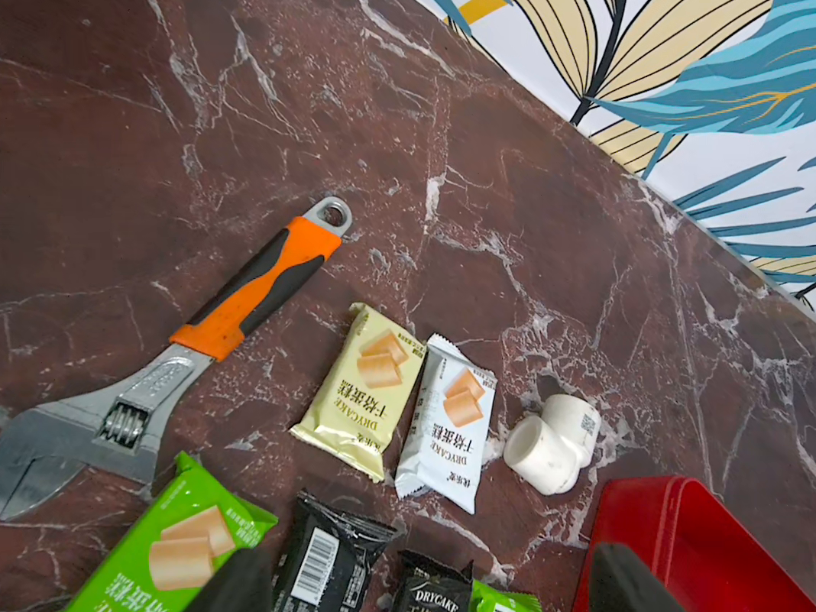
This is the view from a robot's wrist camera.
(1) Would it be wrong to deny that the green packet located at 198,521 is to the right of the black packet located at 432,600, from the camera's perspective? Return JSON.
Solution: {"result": "no"}
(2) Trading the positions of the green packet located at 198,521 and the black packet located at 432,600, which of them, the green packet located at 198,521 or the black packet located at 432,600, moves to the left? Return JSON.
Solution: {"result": "the black packet"}
